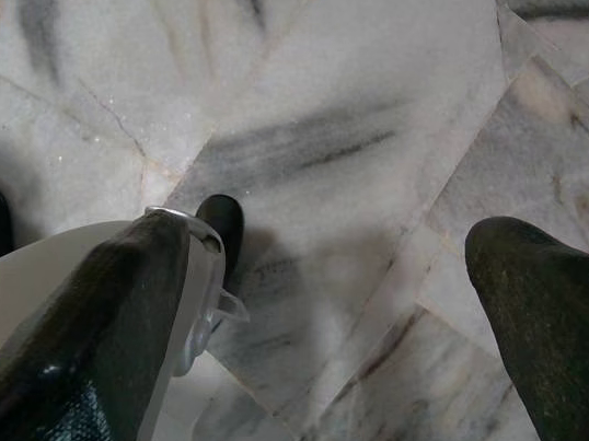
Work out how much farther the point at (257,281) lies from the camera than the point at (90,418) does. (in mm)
576 mm
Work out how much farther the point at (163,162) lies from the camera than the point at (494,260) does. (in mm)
526 mm
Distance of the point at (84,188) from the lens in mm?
608 mm
